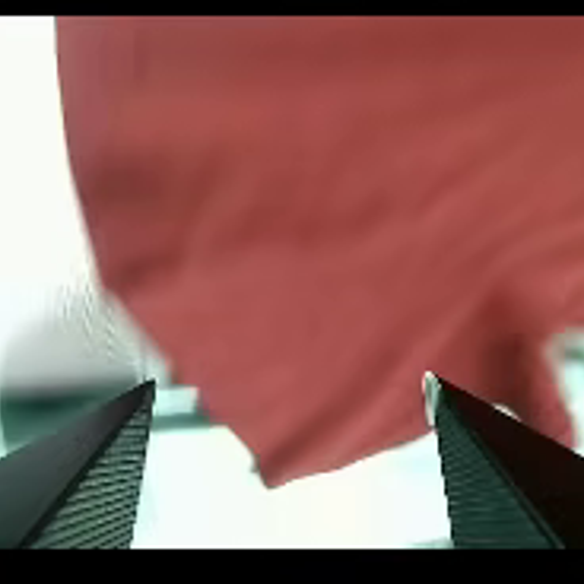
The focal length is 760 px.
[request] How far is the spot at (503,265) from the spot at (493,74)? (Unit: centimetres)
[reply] 10.0
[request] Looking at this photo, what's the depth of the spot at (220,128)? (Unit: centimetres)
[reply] 25.0
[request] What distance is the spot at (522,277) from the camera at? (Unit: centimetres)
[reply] 34.5
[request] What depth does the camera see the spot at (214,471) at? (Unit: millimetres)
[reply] 399
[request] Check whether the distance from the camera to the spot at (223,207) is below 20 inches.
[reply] Yes
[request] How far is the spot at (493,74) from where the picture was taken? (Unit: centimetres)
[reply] 26.1
